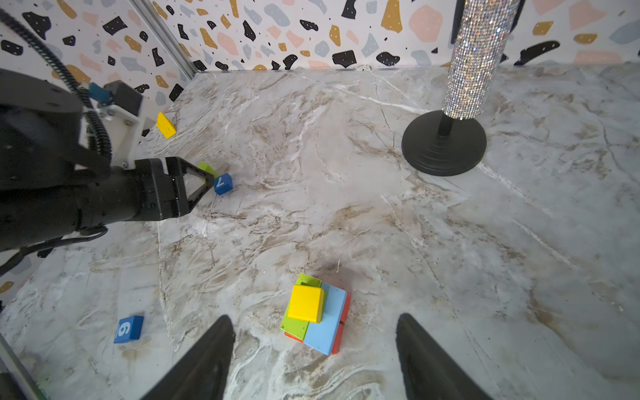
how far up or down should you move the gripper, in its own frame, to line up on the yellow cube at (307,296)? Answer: The up/down offset of the yellow cube at (307,296) from the tool axis, in the gripper frame, is 9.4 cm down.
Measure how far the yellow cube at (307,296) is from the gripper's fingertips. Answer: Straight-line range from the fingertips to the yellow cube at (307,296): 13.5 cm.
